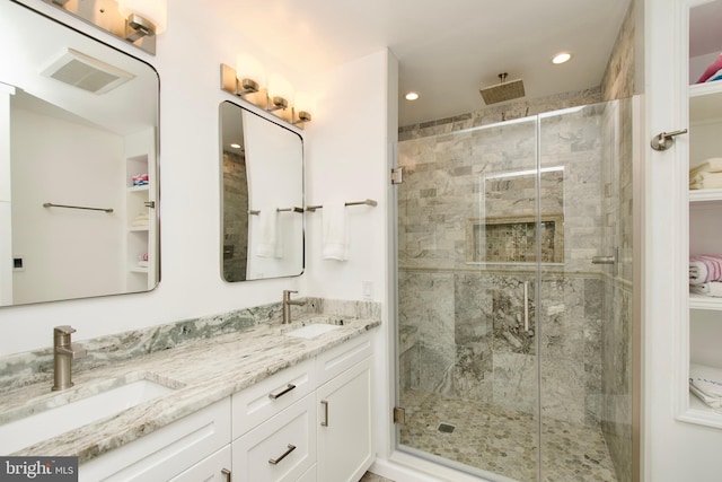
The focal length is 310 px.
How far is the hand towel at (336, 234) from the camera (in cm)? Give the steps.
Edge pixels: (334, 201), (335, 260)
Physical size ≈ 37.9 cm
Size in the image = √((335 − 334)² + (260 − 201)²) = 59 px
Depth = focal length × physical size ÷ size in the image = 310 × 37.9 ÷ 59 = 199.1 cm
